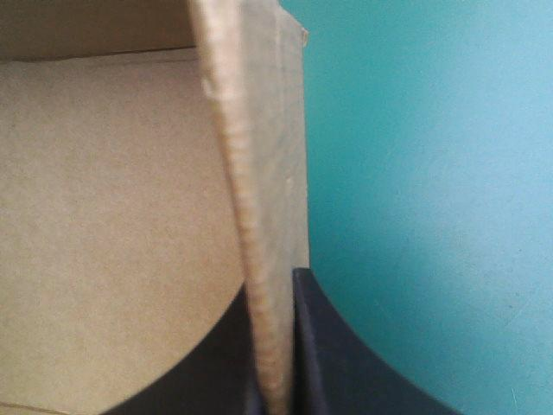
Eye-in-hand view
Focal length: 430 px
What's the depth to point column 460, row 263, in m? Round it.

0.32m

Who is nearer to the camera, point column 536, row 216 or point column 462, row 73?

point column 536, row 216

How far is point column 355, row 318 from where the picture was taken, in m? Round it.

0.33m

